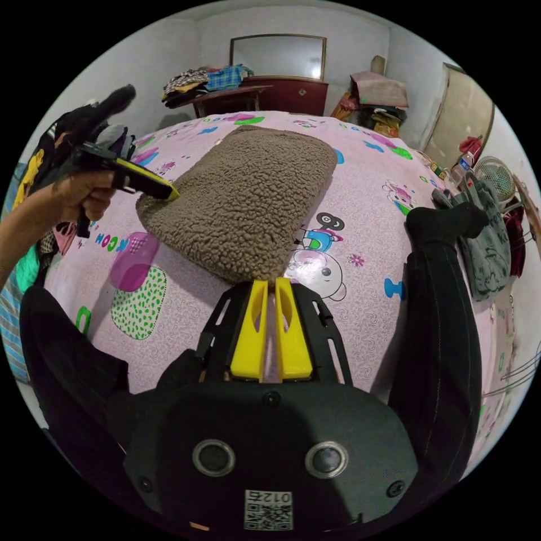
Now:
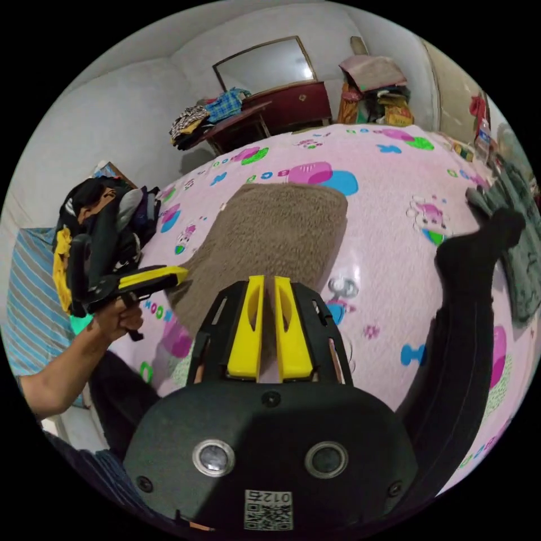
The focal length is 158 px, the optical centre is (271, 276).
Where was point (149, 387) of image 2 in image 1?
[84, 337]
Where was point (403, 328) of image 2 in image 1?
[383, 264]
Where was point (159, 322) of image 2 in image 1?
[109, 254]
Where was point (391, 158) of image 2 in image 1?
[374, 152]
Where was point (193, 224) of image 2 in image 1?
[173, 161]
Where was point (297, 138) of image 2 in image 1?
[293, 118]
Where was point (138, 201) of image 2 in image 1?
[117, 137]
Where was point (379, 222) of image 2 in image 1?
[360, 186]
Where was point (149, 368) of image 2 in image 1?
[87, 314]
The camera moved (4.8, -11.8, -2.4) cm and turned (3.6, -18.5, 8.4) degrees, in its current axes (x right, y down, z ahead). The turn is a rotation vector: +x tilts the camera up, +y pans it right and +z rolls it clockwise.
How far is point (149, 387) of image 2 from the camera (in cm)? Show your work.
Match in image 1: (84, 337)
Lens distortion: too large to triangulate
Estimated depth ≈ 30.7 cm
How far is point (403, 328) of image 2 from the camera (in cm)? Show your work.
Match in image 1: (383, 264)
Lens distortion: too large to triangulate
Estimated depth ≈ 17.9 cm
